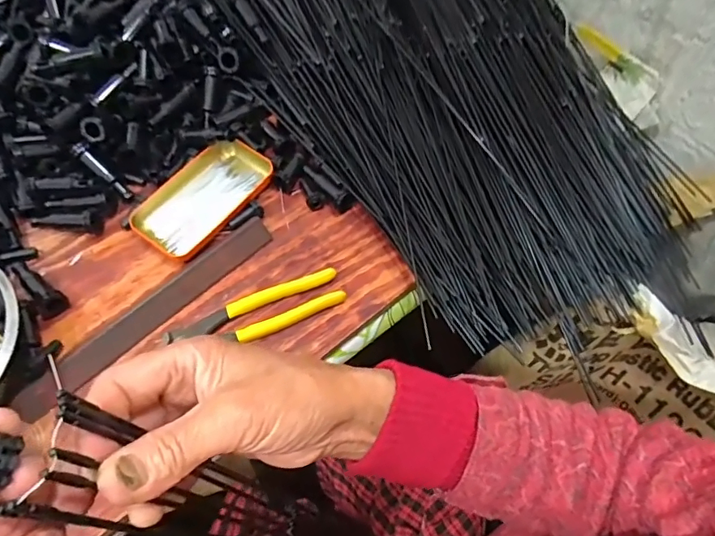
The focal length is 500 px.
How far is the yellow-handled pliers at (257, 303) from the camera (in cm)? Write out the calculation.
Edge pixels: (164, 341), (334, 269)
Physical size across the line of sight: about 17.2 cm
Size in pixels = sqrt((334 - 164)^2 + (341 - 269)^2) = 185 px
Depth = focal length * physical size / size in pixels = 500 * 17.2 / 185 = 46.5 cm
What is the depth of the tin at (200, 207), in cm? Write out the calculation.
Edge pixels: (151, 245), (257, 152)
Physical size across the line of sight: about 14.7 cm
Size in pixels = sqrt((257 - 151)^2 + (245 - 152)^2) = 141 px
Depth = focal length * physical size / size in pixels = 500 * 14.7 / 141 = 52.1 cm
